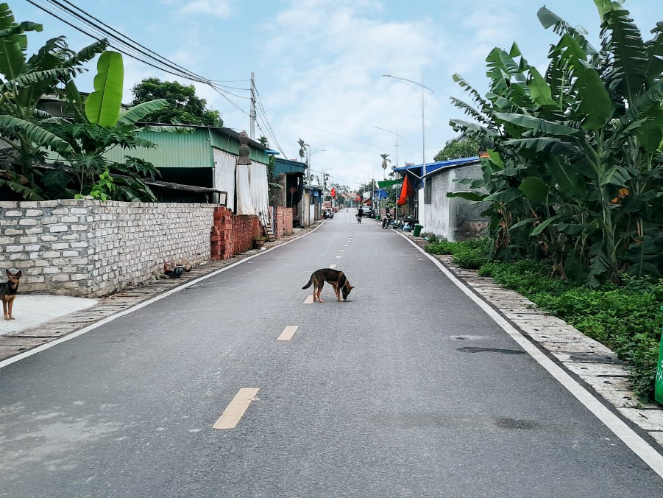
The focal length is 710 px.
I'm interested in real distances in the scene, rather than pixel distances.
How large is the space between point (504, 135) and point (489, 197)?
5.47ft

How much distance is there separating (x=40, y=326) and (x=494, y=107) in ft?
36.8

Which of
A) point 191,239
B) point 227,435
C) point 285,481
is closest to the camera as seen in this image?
point 285,481

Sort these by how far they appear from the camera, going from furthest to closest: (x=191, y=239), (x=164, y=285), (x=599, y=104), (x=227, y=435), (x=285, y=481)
(x=191, y=239)
(x=164, y=285)
(x=599, y=104)
(x=227, y=435)
(x=285, y=481)

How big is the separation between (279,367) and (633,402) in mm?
3680

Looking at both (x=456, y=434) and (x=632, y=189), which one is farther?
(x=632, y=189)

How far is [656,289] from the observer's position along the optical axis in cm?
1205

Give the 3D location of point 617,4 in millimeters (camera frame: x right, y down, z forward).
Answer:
(4994, -4255, 12387)

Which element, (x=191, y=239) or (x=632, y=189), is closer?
(x=632, y=189)

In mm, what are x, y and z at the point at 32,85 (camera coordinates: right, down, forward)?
(-6641, -3640, 15903)

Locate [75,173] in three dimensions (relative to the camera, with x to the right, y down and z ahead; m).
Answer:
(-6.07, -1.79, 16.95)

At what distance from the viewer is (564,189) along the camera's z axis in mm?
13713

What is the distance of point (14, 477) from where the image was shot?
481 cm

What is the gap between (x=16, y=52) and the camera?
51.2ft

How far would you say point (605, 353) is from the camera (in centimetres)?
895

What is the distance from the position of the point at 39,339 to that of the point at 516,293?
968cm

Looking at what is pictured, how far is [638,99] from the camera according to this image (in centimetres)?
1255

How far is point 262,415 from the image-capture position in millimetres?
6174

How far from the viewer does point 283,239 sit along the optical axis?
140ft

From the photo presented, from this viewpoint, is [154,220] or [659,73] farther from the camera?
[154,220]

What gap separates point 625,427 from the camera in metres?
5.87

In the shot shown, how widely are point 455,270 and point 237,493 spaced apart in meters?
16.8

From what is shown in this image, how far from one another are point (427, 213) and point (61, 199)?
94.7 ft
